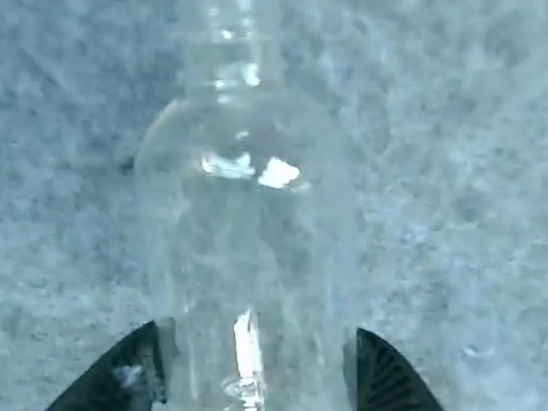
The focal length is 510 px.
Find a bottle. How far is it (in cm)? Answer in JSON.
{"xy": [242, 163], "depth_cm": 11.0}
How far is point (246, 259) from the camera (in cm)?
11.8
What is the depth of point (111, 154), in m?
0.117
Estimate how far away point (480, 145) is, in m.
0.113
